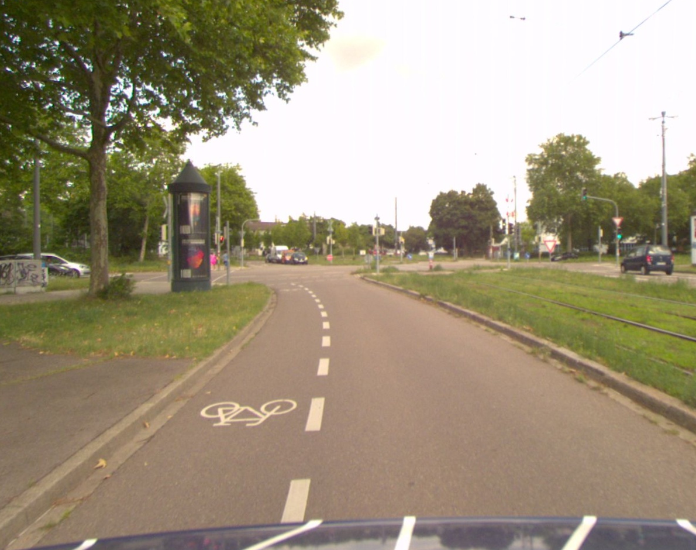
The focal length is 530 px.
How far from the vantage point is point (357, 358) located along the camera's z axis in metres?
8.13

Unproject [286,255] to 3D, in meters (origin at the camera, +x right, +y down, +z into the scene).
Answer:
(-7.69, -2.68, 73.15)

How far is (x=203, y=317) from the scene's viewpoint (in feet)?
41.0

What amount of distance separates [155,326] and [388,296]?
8.55m

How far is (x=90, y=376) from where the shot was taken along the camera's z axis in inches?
293

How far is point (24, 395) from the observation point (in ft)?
22.0

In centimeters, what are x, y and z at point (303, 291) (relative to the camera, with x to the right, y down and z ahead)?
(-167, 65, 2268)

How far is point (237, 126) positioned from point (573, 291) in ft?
45.8

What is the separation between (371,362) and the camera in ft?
25.6

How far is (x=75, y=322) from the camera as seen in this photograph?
40.4ft

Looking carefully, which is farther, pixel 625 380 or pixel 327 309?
pixel 327 309

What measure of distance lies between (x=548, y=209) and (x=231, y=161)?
4265 centimetres

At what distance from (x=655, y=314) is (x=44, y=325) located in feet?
44.6

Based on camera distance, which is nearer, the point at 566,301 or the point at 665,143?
the point at 566,301

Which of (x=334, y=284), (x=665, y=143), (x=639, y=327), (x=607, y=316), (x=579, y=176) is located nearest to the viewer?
(x=639, y=327)

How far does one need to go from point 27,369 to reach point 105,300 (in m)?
7.38

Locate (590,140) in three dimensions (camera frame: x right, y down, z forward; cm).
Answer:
(3394, -1862, 6958)

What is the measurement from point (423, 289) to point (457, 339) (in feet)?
31.1

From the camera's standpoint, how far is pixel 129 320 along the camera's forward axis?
40.9 ft

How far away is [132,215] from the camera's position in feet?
177

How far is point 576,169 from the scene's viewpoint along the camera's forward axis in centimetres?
6917

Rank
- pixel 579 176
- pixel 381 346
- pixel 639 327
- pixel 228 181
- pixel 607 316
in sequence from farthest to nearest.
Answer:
pixel 579 176 → pixel 228 181 → pixel 607 316 → pixel 639 327 → pixel 381 346

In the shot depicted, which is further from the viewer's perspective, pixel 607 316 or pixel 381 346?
pixel 607 316
